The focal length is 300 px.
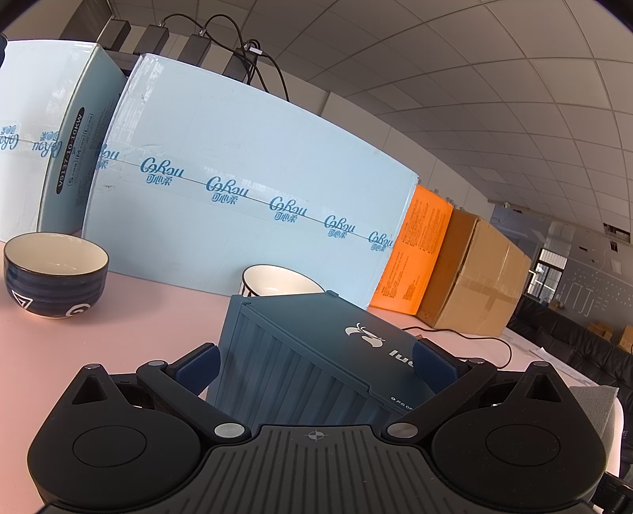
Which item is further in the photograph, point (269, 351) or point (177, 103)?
point (177, 103)

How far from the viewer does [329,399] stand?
130mm

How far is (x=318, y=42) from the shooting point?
2539 mm

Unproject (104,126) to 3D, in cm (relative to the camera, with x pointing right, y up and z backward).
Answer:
(-35.5, 24.6, -35.5)

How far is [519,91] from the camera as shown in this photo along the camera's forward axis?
1870 mm

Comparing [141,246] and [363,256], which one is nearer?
[141,246]

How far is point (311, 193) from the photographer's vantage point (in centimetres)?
41.2

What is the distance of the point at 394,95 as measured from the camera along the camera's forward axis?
3.23m

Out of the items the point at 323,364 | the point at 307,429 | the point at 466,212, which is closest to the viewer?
the point at 307,429

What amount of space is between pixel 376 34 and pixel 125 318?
9.849ft

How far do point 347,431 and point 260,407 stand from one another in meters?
0.11

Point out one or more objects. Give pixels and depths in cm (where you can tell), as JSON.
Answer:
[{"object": "striped bowl", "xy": [55, 275]}, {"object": "white bowl", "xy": [277, 281], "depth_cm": 41.7}, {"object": "dark blue container", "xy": [317, 356], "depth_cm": 13.6}, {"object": "pink tabletop", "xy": [150, 316], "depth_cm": 27.7}, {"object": "pale blue carton", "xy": [245, 190], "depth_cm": 37.1}]

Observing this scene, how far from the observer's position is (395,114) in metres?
3.85

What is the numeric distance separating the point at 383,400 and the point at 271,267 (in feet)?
1.06

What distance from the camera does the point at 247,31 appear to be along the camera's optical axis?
2564 mm

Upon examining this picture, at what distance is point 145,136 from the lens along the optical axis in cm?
28.8

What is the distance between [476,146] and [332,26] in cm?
267.1

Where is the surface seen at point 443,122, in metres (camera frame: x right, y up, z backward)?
(1.730, 2.046, -3.381)
